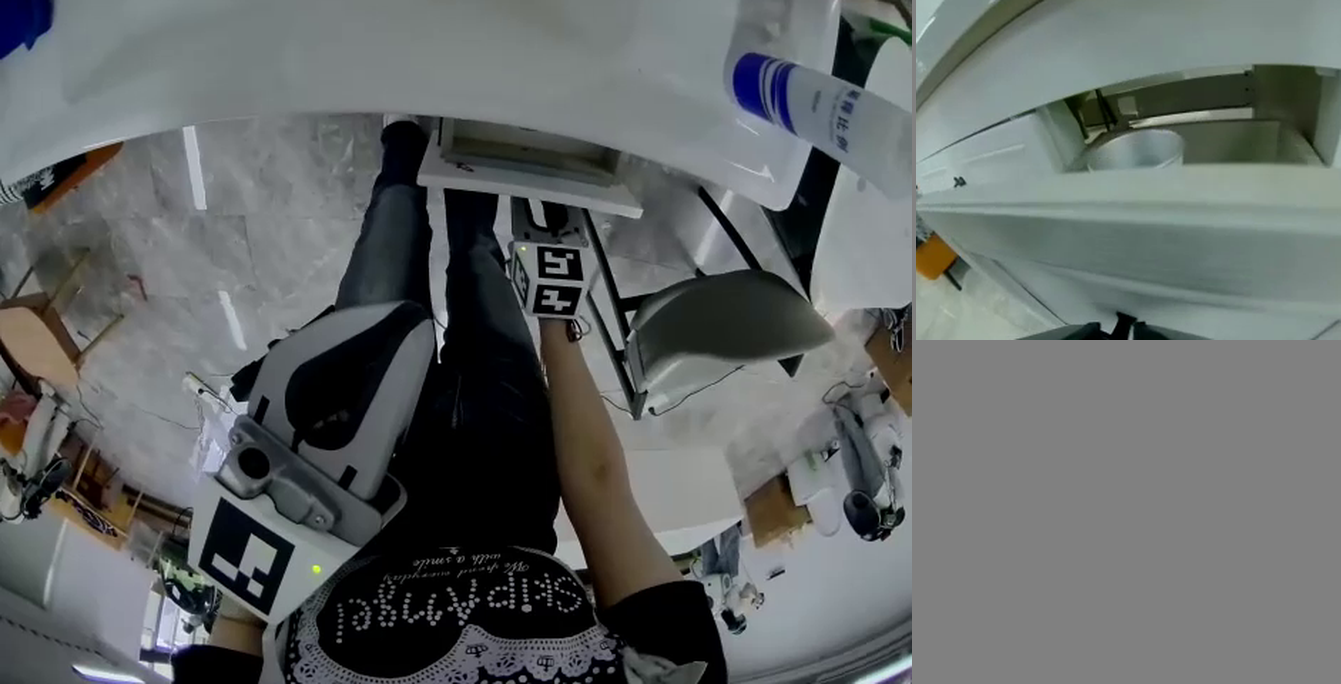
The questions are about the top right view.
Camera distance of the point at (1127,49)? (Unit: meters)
0.167 meters.
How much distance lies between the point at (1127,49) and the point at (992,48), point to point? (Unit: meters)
0.151 meters.
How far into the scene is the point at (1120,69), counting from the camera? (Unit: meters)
0.177 meters.
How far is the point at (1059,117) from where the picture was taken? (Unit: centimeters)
26.1 centimeters.
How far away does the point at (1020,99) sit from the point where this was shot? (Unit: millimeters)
223 millimeters.
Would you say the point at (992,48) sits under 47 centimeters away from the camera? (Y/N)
Y.
